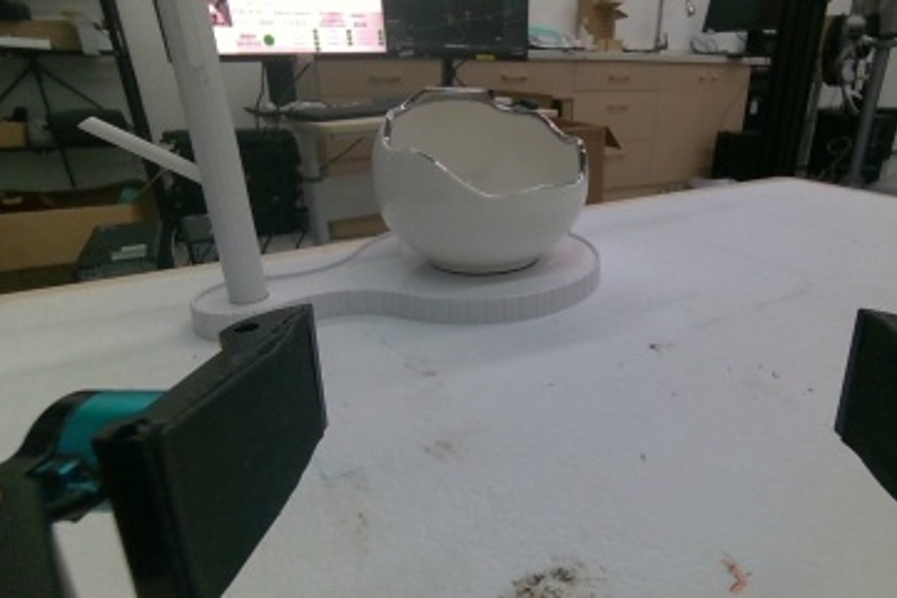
Q: Quick check: width of the white egg-shaped bowl (inches)? Just the number.
A: 4.9
Q: So how far away from us is the white egg-shaped bowl in this picture (inches)? Just the number.
A: 15.0
